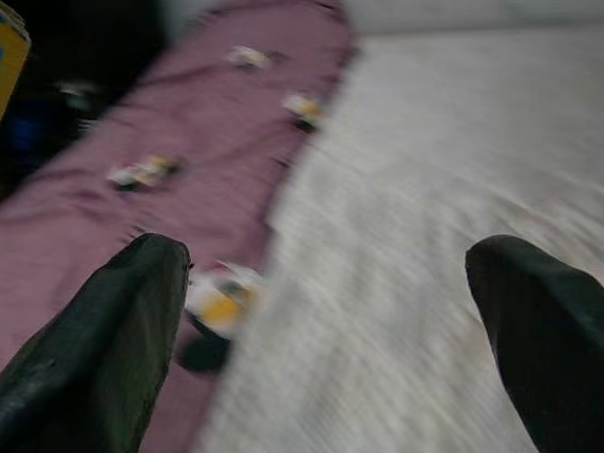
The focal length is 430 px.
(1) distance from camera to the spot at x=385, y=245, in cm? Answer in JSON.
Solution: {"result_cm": 52.0}
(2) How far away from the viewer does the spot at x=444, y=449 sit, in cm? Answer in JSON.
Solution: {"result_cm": 33.0}
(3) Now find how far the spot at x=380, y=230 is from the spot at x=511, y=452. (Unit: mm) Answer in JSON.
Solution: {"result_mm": 279}
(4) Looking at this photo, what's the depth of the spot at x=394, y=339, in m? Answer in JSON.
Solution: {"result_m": 0.413}
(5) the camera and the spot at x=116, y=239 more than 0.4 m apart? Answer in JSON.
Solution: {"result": true}
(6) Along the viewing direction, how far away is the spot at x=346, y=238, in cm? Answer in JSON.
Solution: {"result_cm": 53.9}
